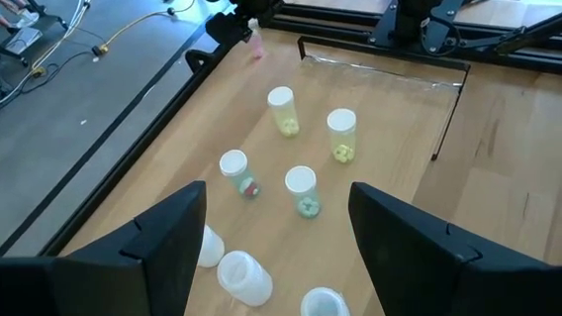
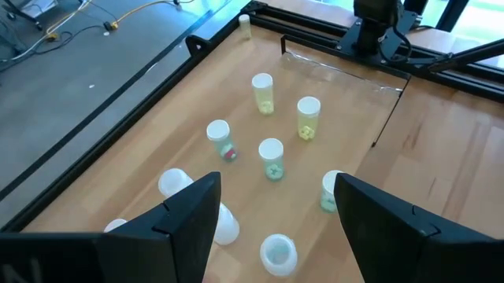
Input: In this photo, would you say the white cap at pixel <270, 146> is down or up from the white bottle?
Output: up
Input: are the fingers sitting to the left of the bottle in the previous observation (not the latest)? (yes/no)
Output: yes
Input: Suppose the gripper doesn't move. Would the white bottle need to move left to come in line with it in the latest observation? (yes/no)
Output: no
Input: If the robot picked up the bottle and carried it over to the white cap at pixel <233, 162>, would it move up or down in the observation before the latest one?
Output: down
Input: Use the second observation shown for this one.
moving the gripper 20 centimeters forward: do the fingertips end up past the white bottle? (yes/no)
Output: yes
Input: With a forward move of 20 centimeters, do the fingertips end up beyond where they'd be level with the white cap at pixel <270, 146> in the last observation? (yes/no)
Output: yes
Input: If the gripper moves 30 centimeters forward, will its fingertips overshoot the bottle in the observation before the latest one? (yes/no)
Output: yes
